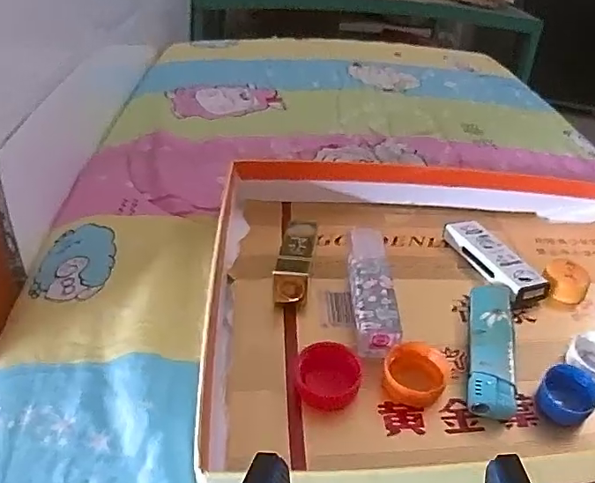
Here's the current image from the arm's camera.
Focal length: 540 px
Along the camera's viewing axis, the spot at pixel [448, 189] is 0.367m out.
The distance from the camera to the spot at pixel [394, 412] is 0.230m.
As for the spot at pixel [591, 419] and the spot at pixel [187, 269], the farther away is the spot at pixel [187, 269].
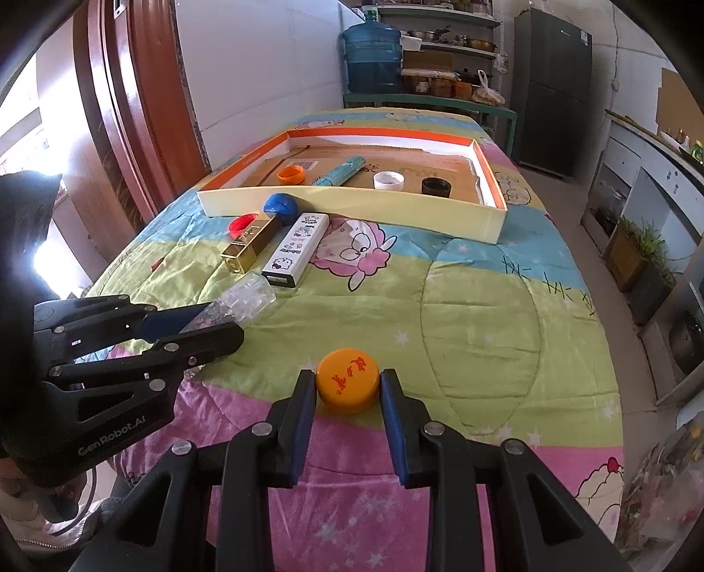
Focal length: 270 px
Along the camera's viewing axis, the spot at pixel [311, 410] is 0.101m out.
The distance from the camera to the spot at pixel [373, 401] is 0.119m.
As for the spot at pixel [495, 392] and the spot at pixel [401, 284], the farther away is the spot at pixel [401, 284].
